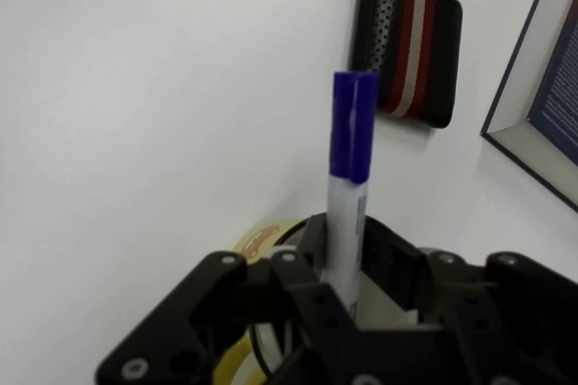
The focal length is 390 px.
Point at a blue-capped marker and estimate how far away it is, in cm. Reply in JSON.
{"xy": [355, 84], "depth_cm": 12.7}
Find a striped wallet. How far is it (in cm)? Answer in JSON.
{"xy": [408, 33], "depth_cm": 29.1}
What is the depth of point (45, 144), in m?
0.226
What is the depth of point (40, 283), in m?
0.221
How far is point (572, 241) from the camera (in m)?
0.380
